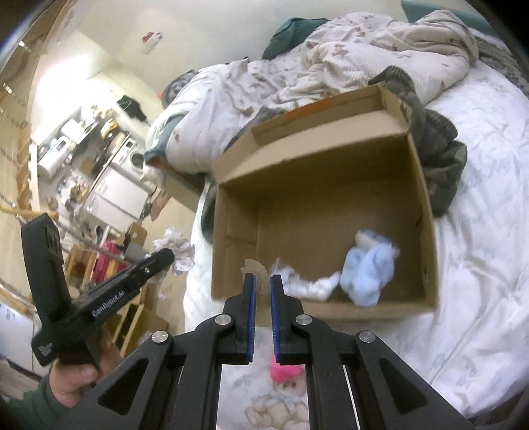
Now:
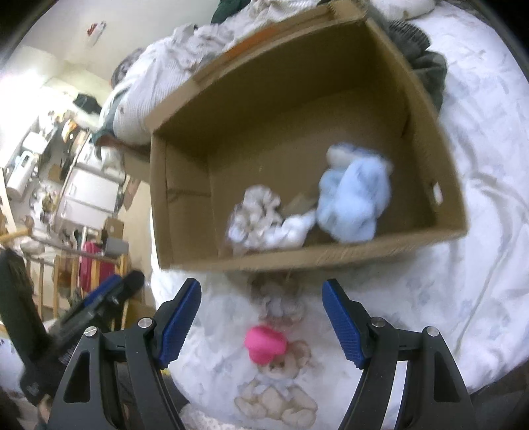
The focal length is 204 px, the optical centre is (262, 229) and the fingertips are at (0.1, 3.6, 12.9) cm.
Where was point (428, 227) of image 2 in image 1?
[419, 298]
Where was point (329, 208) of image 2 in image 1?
[349, 278]
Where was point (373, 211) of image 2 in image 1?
[379, 286]
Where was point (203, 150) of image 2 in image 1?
[256, 204]
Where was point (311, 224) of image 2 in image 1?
[336, 285]
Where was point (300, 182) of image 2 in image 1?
[332, 250]
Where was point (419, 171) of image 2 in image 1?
[420, 256]
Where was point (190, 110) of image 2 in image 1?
[256, 176]
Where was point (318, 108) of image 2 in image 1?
[356, 192]
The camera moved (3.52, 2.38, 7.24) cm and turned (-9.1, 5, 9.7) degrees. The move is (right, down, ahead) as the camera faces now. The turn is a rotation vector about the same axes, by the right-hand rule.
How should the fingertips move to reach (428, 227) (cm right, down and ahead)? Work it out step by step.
Match in image 1: (419, 298)
Lens distortion: too large to triangulate
Depth by eye ≈ 13.8 cm
Right of the camera ≈ 14.9 cm
Down from the camera ≈ -0.2 cm
From the fingertips = (right, down, depth) - fingertips = (14.9, -0.2, 13.8) - (0.1, 3.6, 12.9) = (14.8, -3.8, 0.9) cm
If I closed now, would that point be between the fingertips? no
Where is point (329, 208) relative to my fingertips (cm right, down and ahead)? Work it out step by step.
Match in image 1: (349, 278)
Lens distortion: too large to triangulate
Depth by eye ≈ 17.5 cm
Right of the camera ≈ 6.0 cm
Down from the camera ≈ -1.9 cm
From the fingertips = (right, down, depth) - fingertips = (6.0, -1.9, 17.5) - (0.1, 3.6, 12.9) = (5.9, -5.5, 4.6) cm
If I closed now, would that point be between the fingertips? no
